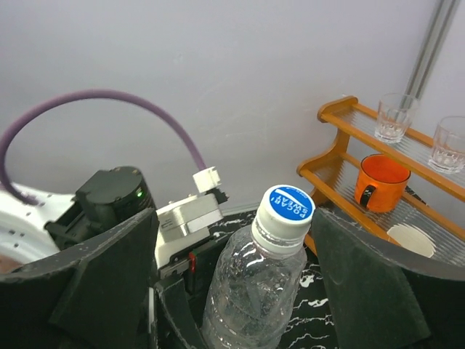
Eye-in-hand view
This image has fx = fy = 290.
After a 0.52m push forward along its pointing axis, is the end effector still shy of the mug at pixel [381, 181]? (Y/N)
N

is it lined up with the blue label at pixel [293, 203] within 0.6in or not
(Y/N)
N

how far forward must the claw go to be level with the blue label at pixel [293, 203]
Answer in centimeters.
0.6cm forward.

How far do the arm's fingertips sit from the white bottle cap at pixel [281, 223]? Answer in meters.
About 0.026m from the white bottle cap at pixel [281, 223].

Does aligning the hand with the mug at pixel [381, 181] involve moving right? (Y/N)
Y

